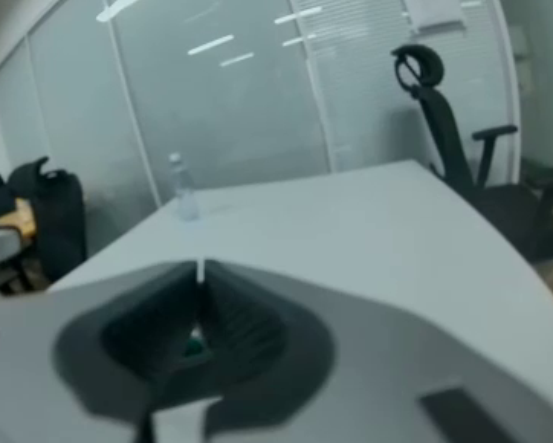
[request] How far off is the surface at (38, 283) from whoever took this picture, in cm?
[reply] About 150.6 cm
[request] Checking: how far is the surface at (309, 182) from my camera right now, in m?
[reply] About 0.883 m
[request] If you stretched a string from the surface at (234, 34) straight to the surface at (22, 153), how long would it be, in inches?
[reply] About 101.1 in
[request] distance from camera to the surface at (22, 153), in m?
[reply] About 1.408 m
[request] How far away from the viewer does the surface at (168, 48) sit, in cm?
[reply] About 92.2 cm
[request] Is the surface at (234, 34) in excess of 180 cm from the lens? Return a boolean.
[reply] False
